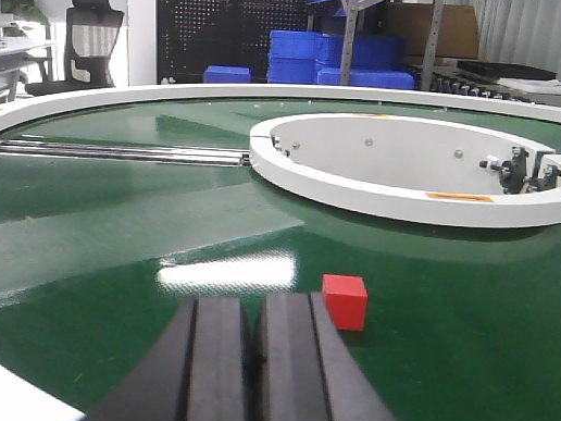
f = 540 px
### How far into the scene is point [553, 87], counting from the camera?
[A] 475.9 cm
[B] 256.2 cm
B

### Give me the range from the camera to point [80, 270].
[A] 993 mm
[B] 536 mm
B

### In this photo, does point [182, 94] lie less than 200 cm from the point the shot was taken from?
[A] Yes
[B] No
A

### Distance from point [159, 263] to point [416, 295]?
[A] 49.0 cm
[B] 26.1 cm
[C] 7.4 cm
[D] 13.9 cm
B

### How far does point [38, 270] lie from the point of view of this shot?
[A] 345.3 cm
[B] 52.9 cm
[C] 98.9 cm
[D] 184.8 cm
B

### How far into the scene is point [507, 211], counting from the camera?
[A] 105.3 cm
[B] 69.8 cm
B

